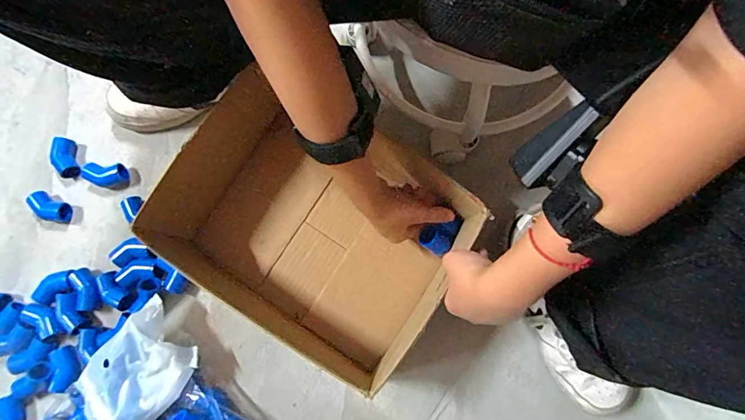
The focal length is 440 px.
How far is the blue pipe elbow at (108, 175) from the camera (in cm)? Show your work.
Endpoints: (79, 175), (130, 176)
Physical size ~ 6.8 cm
Size in the image = sqrt((130 - 79)**2 + (176 - 175)**2) = 51 px
Depth = focal length * physical size / size in the image = 440 * 6.8 / 51 = 58.7 cm
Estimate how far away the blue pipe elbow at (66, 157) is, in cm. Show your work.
Endpoints: (64, 137), (64, 178)
Physical size ~ 5.6 cm
Size in the image = 178 - 137 = 41 px
Depth = focal length * physical size / size in the image = 440 * 5.6 / 41 = 60.1 cm
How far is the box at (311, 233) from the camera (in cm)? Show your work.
Endpoints: (186, 142), (436, 311)
Physical size ~ 34.7 cm
Size in the image = sqrt((436 - 186)**2 + (311 - 142)**2) = 302 px
Depth = focal length * physical size / size in the image = 440 * 34.7 / 302 = 50.6 cm
